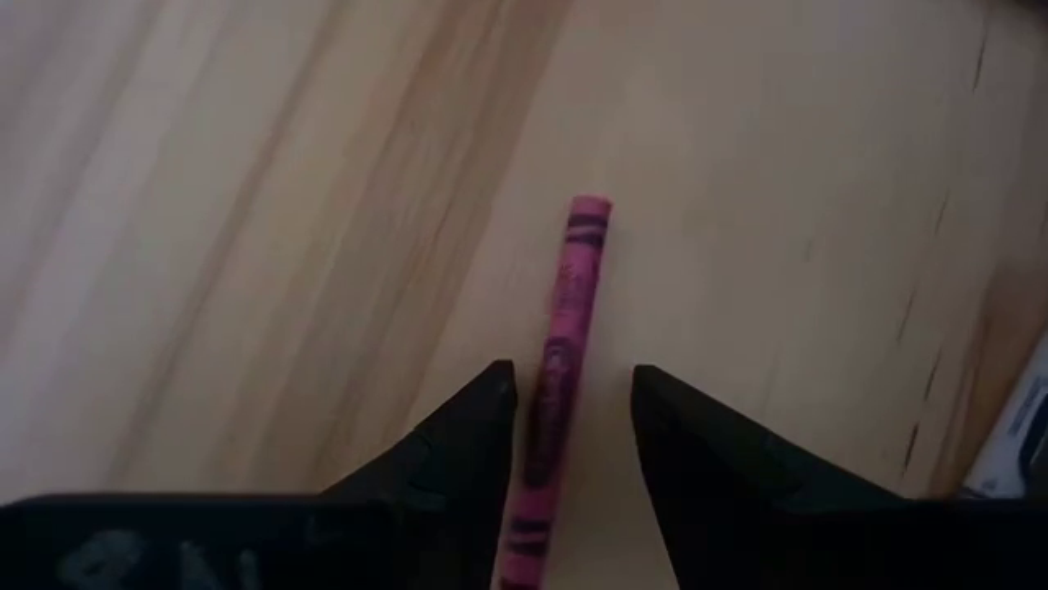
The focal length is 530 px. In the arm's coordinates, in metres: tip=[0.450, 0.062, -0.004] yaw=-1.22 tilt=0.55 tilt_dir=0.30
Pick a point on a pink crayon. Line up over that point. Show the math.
Pink crayon: at (559, 335)
Going straight down, the gripper lands at: (576, 392)
Gap right in the picture: about -0.004 m
Gap up in the picture: about 0.011 m
Picture right, in the arm's axes = (cos(yaw), sin(yaw)) = (cos(-1.22), sin(-1.22)) = (0.344, -0.939)
Picture up, in the arm's axes = (-sin(yaw), cos(yaw)) = (0.939, 0.344)
Move = gap right * picture right + gap up * picture up = -0.004 * (0.344, -0.939) + 0.011 * (0.939, 0.344) = (0.009, 0.008) m
New position = tip + move = (0.450, 0.062) + (0.009, 0.008) = (0.459, 0.070) m
Length of the move = sqrt(0.009^2 + 0.008^2) = 0.012 m
Lined up to begin with (within 0.02 m)? 0.012 < 0.02, so yes
